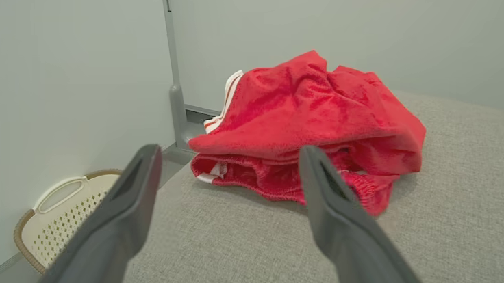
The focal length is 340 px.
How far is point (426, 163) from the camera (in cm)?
34.2
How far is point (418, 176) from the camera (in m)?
0.326
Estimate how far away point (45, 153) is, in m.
0.609
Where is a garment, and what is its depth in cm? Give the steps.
Pixel: (298, 105)
Edges: (224, 107), (420, 159)
Span in the image = √((420 - 224)² + (159 - 107)²) = 203 px
Physical span ≈ 18.4 cm
Depth = focal length × physical span / span in the image = 340 × 18.4 / 203 = 30.8 cm
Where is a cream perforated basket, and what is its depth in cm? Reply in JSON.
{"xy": [48, 225], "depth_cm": 62.7}
